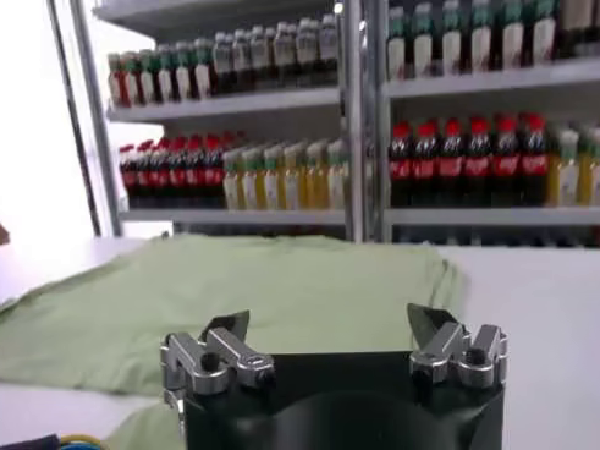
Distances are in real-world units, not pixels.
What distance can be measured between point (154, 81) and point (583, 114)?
37.59 inches

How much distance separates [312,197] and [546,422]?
65.0 cm

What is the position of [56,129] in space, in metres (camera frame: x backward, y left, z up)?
(-2.413, 1.407, 0.555)

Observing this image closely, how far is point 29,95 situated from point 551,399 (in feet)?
9.394

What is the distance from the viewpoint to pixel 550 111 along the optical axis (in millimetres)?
833

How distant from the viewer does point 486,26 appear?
70.4cm

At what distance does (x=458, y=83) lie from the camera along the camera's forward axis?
0.724 m

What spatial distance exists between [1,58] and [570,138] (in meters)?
2.832

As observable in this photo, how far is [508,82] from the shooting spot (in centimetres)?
70.2

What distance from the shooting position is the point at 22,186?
8.493ft

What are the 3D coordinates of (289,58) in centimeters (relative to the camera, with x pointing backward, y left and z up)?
(-83.5, 2.2, 34.1)

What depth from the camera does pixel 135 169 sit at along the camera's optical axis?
1.018 metres

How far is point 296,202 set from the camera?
0.859 m

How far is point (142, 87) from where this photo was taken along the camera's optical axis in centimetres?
97.5

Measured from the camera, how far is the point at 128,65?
38.16 inches

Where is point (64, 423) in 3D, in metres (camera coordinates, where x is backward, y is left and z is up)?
(-0.288, 0.165, -0.139)

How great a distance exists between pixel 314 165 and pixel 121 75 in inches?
20.62
